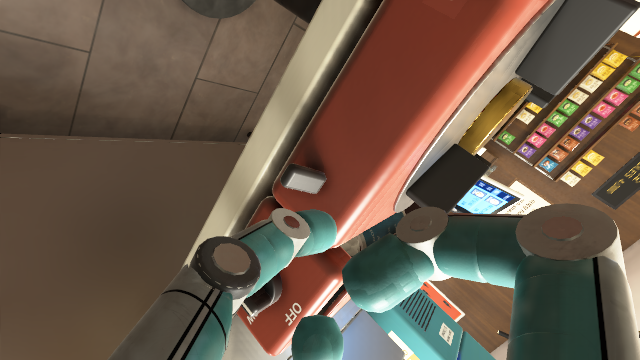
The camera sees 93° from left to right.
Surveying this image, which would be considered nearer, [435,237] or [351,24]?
[435,237]

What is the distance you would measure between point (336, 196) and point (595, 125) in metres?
4.674

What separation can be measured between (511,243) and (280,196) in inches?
5.73

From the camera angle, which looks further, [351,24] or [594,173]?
[594,173]

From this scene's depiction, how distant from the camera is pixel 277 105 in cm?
19.6

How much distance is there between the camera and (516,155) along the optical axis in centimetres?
403.1

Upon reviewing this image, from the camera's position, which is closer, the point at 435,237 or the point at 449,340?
the point at 435,237

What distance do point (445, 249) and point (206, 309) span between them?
2.40 inches

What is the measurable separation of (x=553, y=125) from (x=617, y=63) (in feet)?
2.732

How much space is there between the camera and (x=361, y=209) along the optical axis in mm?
174

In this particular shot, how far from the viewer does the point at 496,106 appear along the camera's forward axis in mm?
220

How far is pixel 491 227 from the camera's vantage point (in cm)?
7.6

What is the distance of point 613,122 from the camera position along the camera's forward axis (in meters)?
3.481

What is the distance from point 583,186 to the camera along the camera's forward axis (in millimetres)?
3714

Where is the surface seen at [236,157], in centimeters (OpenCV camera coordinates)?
(-28.5, -7.7, 104.1)

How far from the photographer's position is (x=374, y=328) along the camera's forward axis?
30.19 inches

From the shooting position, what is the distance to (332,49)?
0.570ft

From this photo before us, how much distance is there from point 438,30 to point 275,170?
130 mm

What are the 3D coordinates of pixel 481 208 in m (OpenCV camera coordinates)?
(0.431, 0.076, 0.814)

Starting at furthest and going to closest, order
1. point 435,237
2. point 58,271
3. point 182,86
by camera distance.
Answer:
point 182,86 > point 58,271 > point 435,237

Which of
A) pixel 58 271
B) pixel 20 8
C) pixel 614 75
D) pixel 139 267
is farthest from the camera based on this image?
pixel 614 75

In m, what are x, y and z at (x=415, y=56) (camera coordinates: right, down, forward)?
(0.047, -0.060, 0.149)

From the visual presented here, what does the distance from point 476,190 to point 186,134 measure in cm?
97.5
